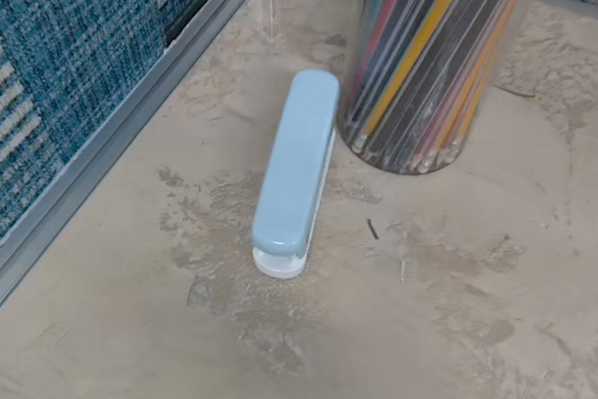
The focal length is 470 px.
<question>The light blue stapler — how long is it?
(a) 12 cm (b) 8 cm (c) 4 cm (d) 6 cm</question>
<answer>a</answer>
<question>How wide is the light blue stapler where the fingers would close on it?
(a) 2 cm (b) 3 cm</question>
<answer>b</answer>
